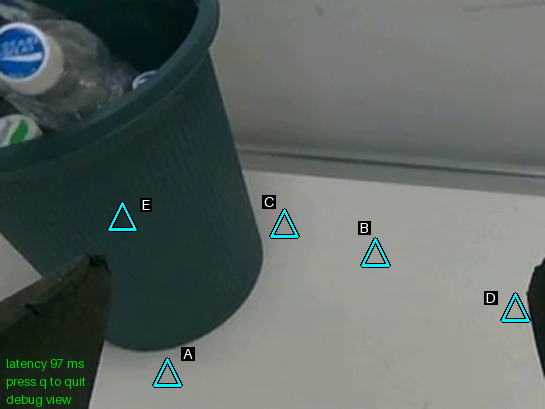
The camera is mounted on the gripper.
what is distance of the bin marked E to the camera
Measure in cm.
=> ~46 centimeters.
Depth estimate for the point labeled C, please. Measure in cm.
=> ~65 centimeters.
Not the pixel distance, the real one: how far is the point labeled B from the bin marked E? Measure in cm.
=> ~23 centimeters.
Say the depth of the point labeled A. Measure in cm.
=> ~57 centimeters.
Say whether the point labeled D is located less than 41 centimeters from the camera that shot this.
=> Nope.
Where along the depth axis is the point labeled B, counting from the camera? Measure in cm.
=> ~60 centimeters.
